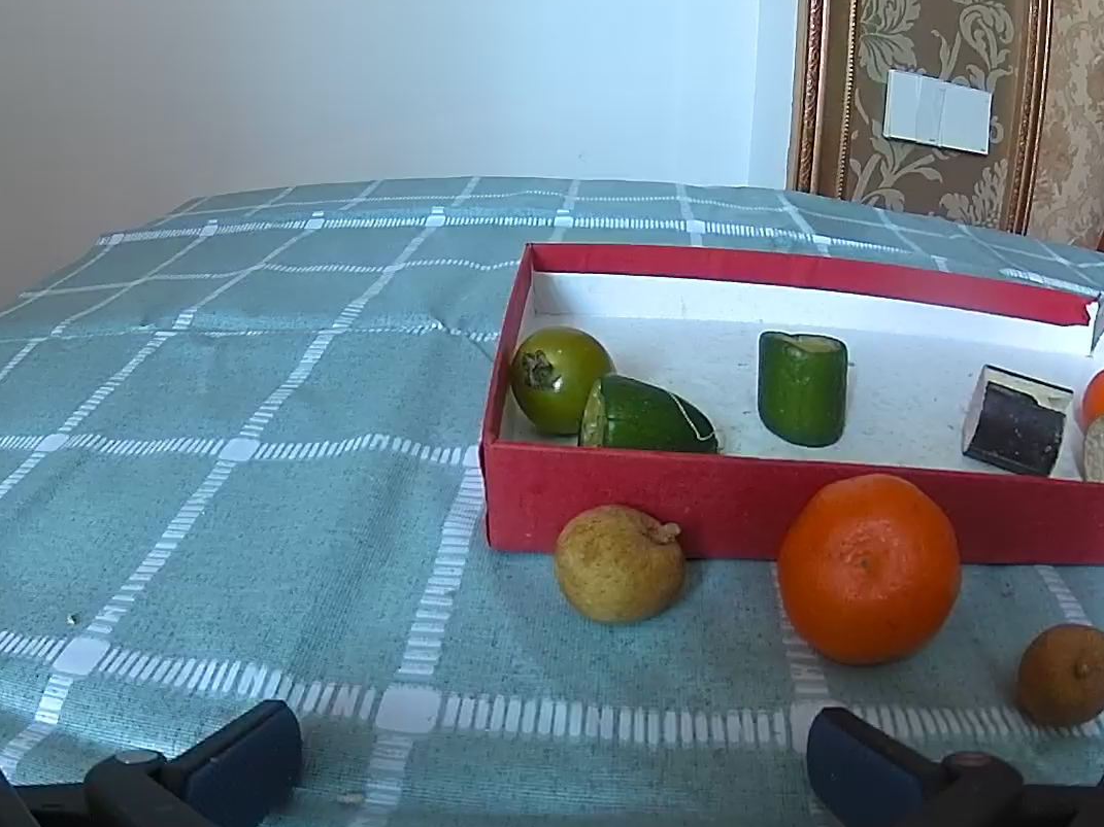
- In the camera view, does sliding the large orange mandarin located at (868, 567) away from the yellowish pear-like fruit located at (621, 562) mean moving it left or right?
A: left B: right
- B: right
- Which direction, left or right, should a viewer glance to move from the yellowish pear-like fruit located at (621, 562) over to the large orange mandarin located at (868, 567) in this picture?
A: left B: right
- B: right
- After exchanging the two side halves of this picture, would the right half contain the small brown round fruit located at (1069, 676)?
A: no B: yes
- A: no
